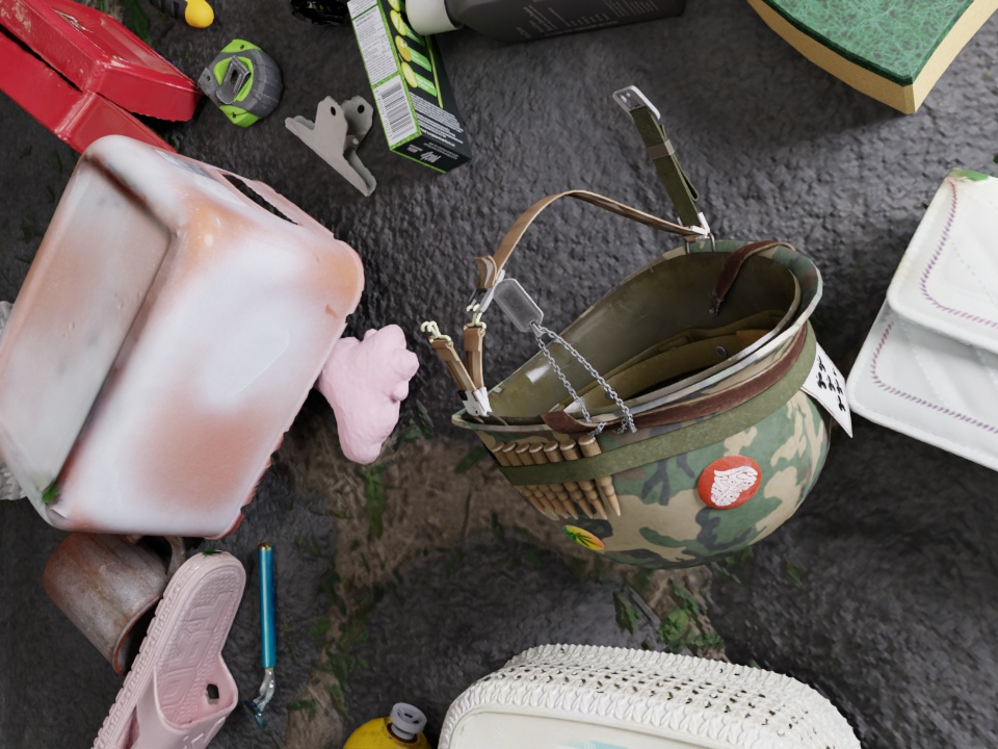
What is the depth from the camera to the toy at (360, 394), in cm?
69.8
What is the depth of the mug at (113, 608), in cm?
80.0
